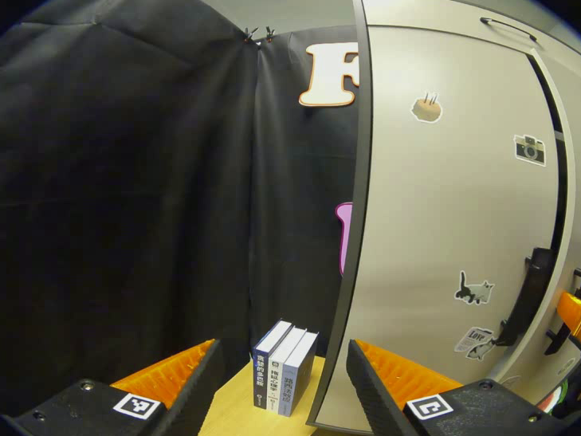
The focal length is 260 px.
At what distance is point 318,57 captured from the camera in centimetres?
72.7

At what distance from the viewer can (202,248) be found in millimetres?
692

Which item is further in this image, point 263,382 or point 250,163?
point 250,163

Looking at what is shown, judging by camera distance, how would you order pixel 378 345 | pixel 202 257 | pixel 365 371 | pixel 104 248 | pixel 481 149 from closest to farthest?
pixel 365 371
pixel 481 149
pixel 378 345
pixel 104 248
pixel 202 257

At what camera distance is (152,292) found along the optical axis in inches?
20.93

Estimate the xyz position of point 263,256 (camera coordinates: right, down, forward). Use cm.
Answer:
(-9.5, 15.2, 87.8)

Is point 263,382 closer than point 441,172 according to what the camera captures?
No

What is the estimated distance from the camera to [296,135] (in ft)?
2.629

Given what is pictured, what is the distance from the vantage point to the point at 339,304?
0.309 meters

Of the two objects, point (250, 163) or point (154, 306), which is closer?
point (154, 306)

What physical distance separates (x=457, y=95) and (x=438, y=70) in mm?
45

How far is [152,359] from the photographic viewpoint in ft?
1.680

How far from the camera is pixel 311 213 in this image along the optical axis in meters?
0.816

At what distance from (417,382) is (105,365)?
65.5cm

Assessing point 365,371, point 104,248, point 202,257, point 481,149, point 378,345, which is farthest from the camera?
point 202,257

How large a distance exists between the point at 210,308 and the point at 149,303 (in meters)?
0.253

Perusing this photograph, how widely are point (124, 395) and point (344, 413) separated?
476 mm

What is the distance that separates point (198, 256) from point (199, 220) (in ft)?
0.379

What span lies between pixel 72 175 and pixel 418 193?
55.7 cm

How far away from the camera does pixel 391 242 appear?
0.915ft

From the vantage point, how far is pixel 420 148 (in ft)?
0.841

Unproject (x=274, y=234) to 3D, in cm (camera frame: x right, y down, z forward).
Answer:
(-5.4, 6.4, 85.9)

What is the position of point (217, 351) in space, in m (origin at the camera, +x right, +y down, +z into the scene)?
(-0.043, 0.087, 0.125)
